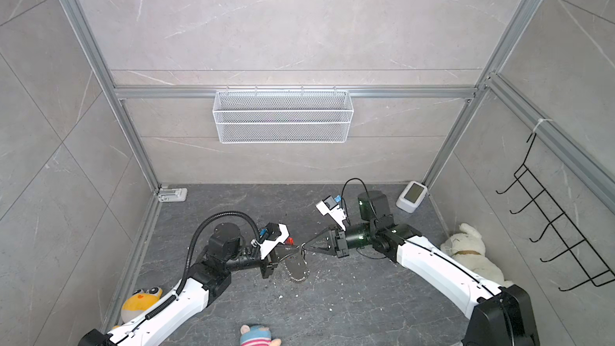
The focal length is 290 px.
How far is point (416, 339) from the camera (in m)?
0.835
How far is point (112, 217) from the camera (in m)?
0.973
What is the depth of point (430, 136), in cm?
110.2
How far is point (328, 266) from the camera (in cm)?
98.7
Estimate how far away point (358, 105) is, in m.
0.994
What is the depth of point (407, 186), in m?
1.176
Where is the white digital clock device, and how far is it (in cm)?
(415, 192), 114.9 cm
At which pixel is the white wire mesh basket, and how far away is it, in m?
(329, 121), 0.899 m
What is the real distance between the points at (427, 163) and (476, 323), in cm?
89.5
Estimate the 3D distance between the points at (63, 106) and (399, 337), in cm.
112.6
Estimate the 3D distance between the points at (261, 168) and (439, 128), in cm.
70.2
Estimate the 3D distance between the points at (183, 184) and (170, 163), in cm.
11.0
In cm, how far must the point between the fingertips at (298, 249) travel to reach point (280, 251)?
6.4
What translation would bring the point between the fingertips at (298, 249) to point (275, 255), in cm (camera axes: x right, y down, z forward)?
-5.7, 0.6, -5.7
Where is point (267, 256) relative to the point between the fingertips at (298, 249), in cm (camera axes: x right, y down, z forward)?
-7.6, 0.4, -7.0
